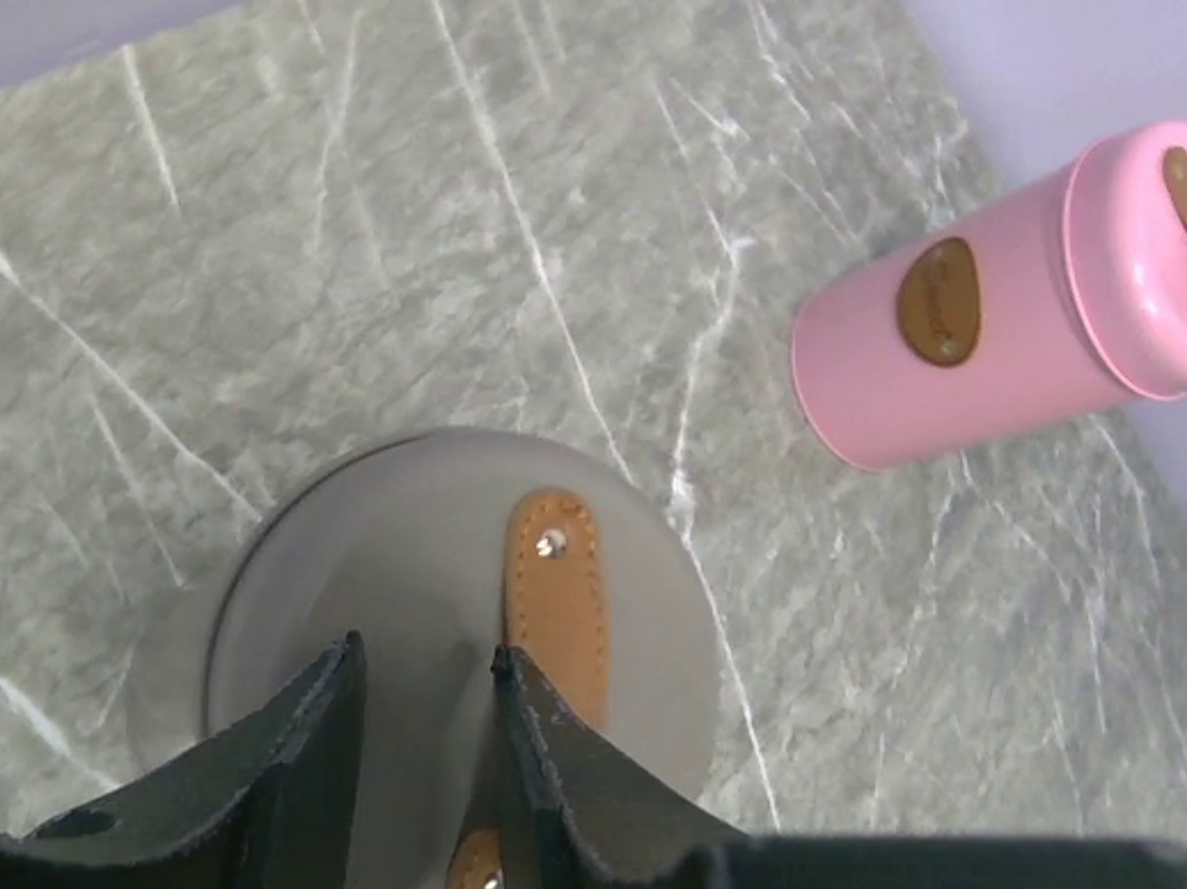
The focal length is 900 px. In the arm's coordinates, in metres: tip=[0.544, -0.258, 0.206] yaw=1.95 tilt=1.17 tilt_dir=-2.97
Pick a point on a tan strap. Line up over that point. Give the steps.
Tan strap: pixel (557, 601)
Where the gripper would land: (398, 669)
Error right in the picture ≈ 0.027 m
Error up in the picture ≈ 0.013 m
Picture right, in the arm's axes = (cos(yaw), sin(yaw)) = (cos(1.95), sin(1.95)) = (-0.370, 0.929)
Picture up, in the arm's axes = (-sin(yaw), cos(yaw)) = (-0.929, -0.370)
Move = error right * picture right + error up * picture up = 0.027 * (-0.370, 0.929) + 0.013 * (-0.929, -0.370) = (-0.022, 0.020) m
New position = tip + move = (0.544, -0.258) + (-0.022, 0.020) = (0.522, -0.238) m
Length of the move = sqrt((-0.022)^2 + 0.020^2) = 0.030 m
Lined up to begin with (within 0.02 m)? 0.030 >= 0.02, so no
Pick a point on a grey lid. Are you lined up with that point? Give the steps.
Grey lid: pixel (420, 551)
Where the gripper would land: (398, 669)
Error right in the picture ≈ 0.001 m
Error up in the picture ≈ 0.021 m
Picture right, in the arm's axes = (cos(yaw), sin(yaw)) = (cos(1.95), sin(1.95)) = (-0.370, 0.929)
Picture up, in the arm's axes = (-sin(yaw), cos(yaw)) = (-0.929, -0.370)
Move = error right * picture right + error up * picture up = 0.001 * (-0.370, 0.929) + 0.021 * (-0.929, -0.370) = (-0.020, -0.007) m
New position = tip + move = (0.544, -0.258) + (-0.020, -0.007) = (0.524, -0.265) m
Length of the move = sqrt((-0.020)^2 + (-0.007)^2) = 0.021 m
Lined up (within 0.02 m)? 0.021 >= 0.02, so no
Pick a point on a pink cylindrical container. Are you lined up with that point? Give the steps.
Pink cylindrical container: pixel (1016, 310)
Where the gripper would land: (398, 669)
Error right in the picture ≈ 0.283 m
Error up in the picture ≈ 0.167 m
Picture right, in the arm's axes = (cos(yaw), sin(yaw)) = (cos(1.95), sin(1.95)) = (-0.370, 0.929)
Picture up, in the arm's axes = (-sin(yaw), cos(yaw)) = (-0.929, -0.370)
Move = error right * picture right + error up * picture up = 0.283 * (-0.370, 0.929) + 0.167 * (-0.929, -0.370) = (-0.260, 0.201) m
New position = tip + move = (0.544, -0.258) + (-0.260, 0.201) = (0.284, -0.057) m
Length of the move = sqrt((-0.260)^2 + 0.201^2) = 0.329 m
Lined up (within 0.02 m)? 0.329 >= 0.02, so no
